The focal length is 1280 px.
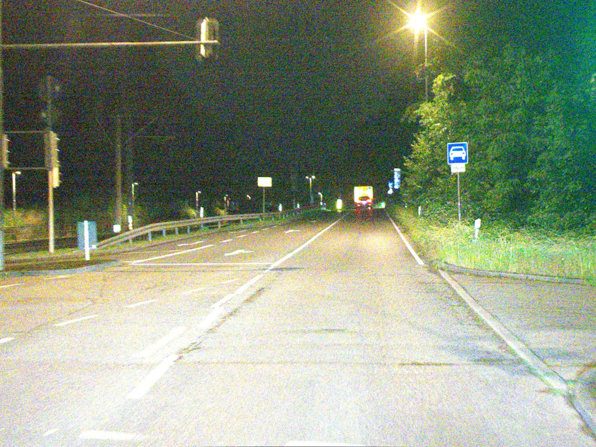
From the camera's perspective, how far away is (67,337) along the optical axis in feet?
49.1

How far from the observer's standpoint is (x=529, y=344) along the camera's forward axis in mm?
14094

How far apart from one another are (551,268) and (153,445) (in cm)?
1804

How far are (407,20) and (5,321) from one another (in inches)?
2462

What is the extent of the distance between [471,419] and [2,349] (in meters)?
6.20

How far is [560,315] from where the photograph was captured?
58.9ft

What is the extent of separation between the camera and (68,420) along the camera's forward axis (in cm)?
921

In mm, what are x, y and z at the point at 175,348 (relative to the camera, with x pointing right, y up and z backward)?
(-1341, -1354, -13948)

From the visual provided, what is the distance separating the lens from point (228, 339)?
591 inches

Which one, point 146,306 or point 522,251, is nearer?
point 146,306

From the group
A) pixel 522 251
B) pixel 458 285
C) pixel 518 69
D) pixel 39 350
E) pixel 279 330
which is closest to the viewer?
pixel 39 350

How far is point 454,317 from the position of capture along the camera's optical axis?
17.8 m

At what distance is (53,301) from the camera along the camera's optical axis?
20366 millimetres

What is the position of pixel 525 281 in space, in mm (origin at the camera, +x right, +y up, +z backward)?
(4525, -1138, -25424)

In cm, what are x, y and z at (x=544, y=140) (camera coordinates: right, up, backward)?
(659, 221, -3410)

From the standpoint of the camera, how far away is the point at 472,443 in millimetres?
8513

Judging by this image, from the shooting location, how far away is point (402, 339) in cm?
1505

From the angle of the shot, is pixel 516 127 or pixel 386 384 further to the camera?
pixel 516 127

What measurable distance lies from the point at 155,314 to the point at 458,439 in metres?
9.99

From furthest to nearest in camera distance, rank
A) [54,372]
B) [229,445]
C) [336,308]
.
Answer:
[336,308], [54,372], [229,445]

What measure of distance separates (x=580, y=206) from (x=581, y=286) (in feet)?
23.6

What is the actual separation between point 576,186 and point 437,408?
23.9m

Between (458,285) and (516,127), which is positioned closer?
(458,285)
